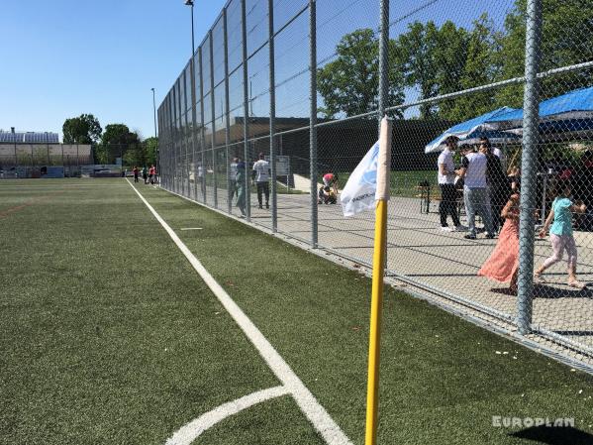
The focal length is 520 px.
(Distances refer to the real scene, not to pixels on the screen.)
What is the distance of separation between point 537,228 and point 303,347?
755 centimetres

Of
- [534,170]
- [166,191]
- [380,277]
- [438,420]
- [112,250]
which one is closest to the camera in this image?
[380,277]

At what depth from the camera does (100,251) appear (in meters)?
8.90

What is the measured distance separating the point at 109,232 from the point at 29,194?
2249cm

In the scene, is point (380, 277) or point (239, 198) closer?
point (380, 277)

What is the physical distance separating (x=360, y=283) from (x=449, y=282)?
1.04m

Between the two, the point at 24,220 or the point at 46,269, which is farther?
the point at 24,220

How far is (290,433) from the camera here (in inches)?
108

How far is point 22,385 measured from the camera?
3396 millimetres

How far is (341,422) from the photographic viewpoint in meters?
2.87

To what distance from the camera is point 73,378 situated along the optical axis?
350cm

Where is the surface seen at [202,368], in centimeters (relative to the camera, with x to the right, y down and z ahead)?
(-66, 102, 367)

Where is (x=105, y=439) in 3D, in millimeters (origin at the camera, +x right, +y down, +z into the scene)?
(-999, 1134, 2724)

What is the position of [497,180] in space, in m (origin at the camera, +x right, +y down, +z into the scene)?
(3.10, -0.64, 8.04)

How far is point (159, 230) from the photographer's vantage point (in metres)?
12.1

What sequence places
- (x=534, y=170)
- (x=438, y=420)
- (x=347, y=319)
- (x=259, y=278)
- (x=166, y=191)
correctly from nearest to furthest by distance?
1. (x=438, y=420)
2. (x=534, y=170)
3. (x=347, y=319)
4. (x=259, y=278)
5. (x=166, y=191)

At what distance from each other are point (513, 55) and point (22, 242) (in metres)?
9.30

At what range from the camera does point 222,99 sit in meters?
15.8

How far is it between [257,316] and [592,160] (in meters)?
3.40

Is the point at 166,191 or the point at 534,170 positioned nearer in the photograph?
the point at 534,170

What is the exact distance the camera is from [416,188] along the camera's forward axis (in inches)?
262

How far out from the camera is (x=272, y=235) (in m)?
10.8

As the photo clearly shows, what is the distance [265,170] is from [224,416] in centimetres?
1311
